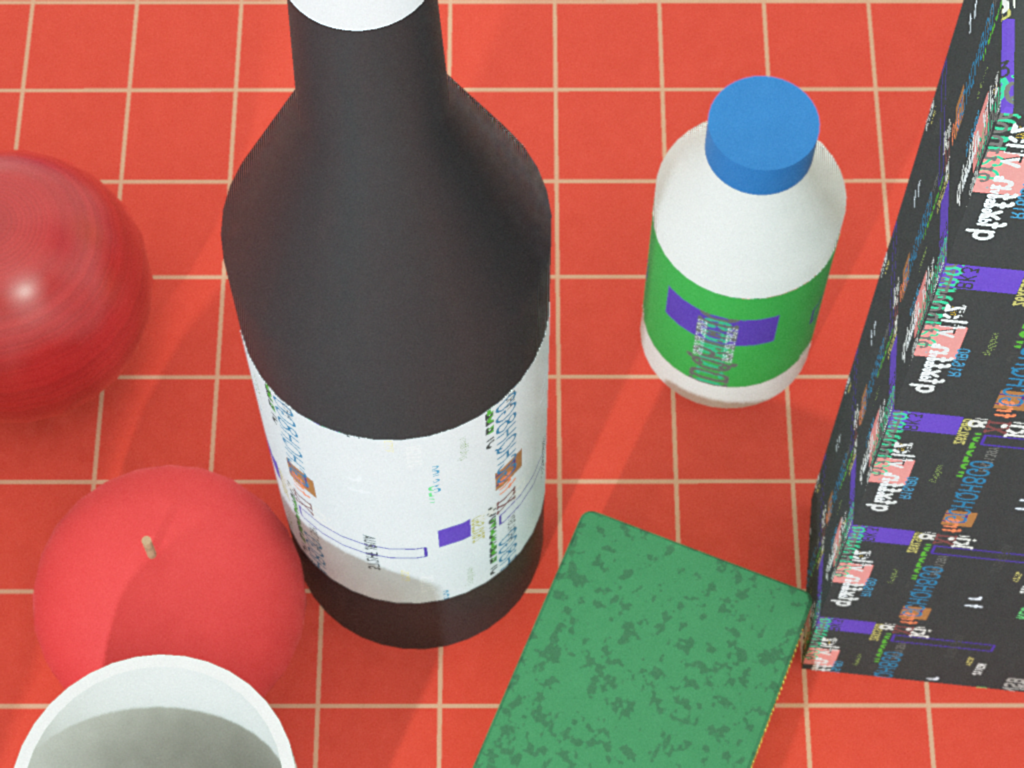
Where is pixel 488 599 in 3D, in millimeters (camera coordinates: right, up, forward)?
(-7, -62, 638)

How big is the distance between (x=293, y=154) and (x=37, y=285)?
191 mm

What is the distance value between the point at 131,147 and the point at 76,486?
0.123m

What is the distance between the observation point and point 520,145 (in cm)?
51.0

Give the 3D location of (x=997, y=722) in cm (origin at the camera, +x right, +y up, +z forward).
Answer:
(14.2, -9.9, 64.7)

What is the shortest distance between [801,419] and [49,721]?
0.852 feet

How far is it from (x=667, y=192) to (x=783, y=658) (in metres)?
0.134

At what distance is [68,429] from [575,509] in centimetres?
16.0

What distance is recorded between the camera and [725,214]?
607 millimetres

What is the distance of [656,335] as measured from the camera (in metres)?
0.677

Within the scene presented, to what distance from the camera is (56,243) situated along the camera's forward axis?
63.5 cm

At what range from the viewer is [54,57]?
750mm

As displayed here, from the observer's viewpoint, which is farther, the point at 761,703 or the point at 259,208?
the point at 761,703

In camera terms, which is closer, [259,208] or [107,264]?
[259,208]

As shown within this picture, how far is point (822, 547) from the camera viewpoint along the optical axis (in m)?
0.626

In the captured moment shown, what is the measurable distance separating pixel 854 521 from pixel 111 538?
200 millimetres

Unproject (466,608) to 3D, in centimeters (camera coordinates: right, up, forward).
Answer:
(-1.3, -6.4, 63.5)

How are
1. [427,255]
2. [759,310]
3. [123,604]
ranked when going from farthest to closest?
[759,310] → [123,604] → [427,255]

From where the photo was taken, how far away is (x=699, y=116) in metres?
0.739

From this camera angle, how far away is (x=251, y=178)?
48.7 cm

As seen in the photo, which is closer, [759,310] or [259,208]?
[259,208]

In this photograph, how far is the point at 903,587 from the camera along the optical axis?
587 millimetres

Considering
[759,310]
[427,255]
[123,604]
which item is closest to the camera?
[427,255]
